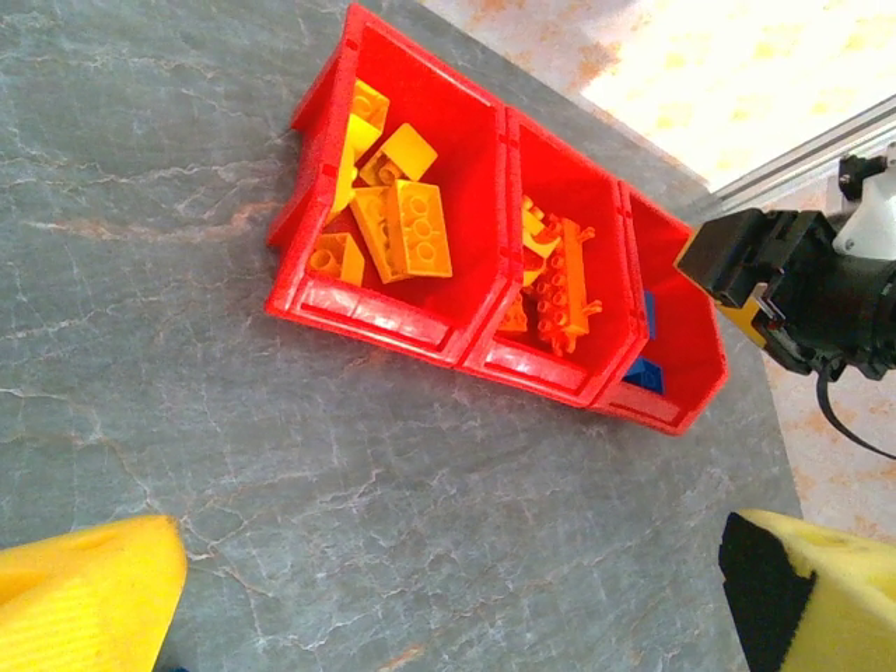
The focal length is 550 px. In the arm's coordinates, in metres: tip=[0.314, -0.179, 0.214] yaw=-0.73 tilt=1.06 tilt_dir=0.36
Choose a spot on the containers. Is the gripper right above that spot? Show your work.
Containers: pixel (394, 312)
Going straight down, the gripper lands at: (160, 570)
Error right in the picture ≈ 0.084 m
Error up in the picture ≈ 0.133 m
Picture right, in the arm's axes = (cos(yaw), sin(yaw)) = (cos(-0.73), sin(-0.73)) = (0.745, -0.667)
Picture up, in the arm's axes = (-sin(yaw), cos(yaw)) = (0.667, 0.745)
Move = error right × picture right + error up × picture up = 0.084 × (0.745, -0.667) + 0.133 × (0.667, 0.745) = (0.151, 0.043) m
Goal = tip + move = (0.314, -0.179) + (0.151, 0.043) = (0.465, -0.136) m
Length of the move = √(0.151² + 0.043²) = 0.157 m
Lined up (within 0.02 m)? 0.157 ≥ 0.02, so no
